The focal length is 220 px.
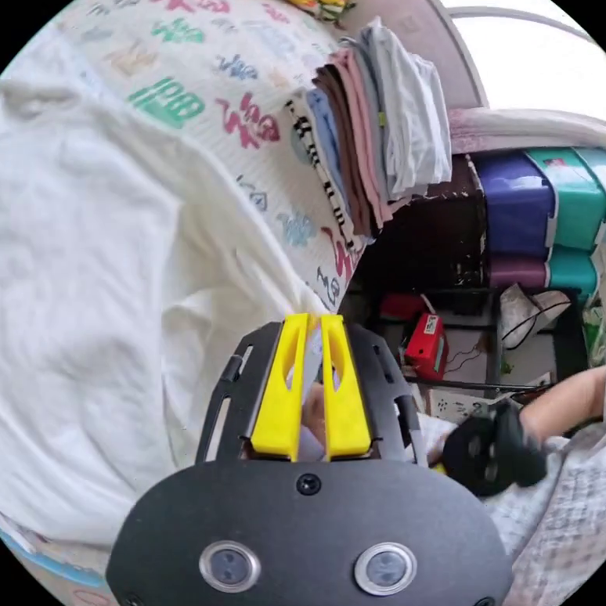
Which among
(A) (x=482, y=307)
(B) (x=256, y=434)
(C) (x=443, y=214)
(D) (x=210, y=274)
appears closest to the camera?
(B) (x=256, y=434)

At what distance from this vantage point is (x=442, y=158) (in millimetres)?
423

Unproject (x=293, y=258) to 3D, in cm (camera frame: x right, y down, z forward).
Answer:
(-1.7, -7.7, 37.9)

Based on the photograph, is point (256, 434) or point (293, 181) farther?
point (293, 181)

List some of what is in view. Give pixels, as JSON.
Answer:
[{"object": "white long sleeve", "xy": [77, 257]}, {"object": "printed bed cover", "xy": [194, 62]}]

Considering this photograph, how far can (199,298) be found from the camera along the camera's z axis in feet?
0.79

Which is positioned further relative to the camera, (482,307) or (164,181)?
(482,307)

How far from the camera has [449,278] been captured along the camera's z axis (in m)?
1.04

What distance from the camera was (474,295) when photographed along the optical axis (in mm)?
998

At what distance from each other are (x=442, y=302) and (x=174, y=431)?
136.1 centimetres

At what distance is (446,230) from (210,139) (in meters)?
1.01

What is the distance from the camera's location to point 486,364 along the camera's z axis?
33.88 inches

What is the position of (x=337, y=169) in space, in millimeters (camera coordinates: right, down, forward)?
(69, -283, 415)

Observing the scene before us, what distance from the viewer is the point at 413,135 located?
32.4 centimetres

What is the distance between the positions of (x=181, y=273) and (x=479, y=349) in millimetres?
1339

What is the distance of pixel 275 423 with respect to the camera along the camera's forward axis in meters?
0.07

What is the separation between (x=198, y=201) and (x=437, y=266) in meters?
1.16

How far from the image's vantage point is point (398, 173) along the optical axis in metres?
0.37
